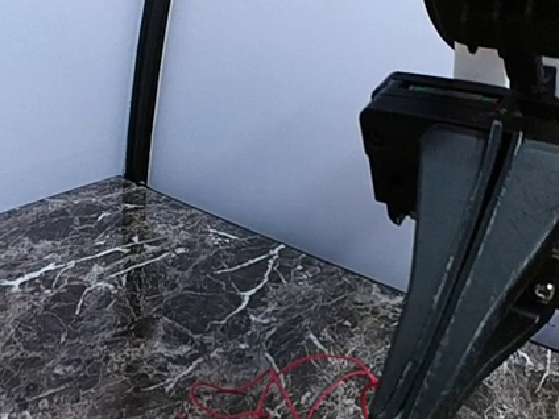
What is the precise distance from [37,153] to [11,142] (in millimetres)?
49

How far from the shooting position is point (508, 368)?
38.8 cm

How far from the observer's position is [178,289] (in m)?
0.431

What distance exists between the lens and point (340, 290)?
0.481m

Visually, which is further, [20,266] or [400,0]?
[400,0]

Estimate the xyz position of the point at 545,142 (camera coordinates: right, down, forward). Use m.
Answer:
(0.066, -0.017, 0.099)

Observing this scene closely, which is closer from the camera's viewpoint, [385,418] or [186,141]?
[385,418]

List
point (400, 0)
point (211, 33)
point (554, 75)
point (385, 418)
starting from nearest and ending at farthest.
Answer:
point (385, 418), point (554, 75), point (400, 0), point (211, 33)

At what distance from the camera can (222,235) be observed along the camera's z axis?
55.2cm

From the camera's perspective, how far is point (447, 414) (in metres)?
0.091

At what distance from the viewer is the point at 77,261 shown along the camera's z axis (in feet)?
1.438

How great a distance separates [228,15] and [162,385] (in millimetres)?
500

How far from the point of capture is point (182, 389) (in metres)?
0.312

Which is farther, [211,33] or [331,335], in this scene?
[211,33]

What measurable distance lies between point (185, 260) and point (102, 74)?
0.330 m

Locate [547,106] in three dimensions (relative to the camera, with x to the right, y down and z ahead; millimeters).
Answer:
(76, -30, 111)

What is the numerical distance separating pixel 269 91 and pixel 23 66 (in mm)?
331

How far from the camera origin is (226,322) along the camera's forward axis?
0.398m

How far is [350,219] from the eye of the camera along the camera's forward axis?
0.590 m

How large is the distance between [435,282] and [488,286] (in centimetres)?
1.2

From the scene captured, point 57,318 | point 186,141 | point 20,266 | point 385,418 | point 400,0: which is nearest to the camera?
point 385,418

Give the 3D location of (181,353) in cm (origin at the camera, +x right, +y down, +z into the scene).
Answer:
(-8.0, 11.5, 34.8)

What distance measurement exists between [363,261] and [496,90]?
48.7 centimetres
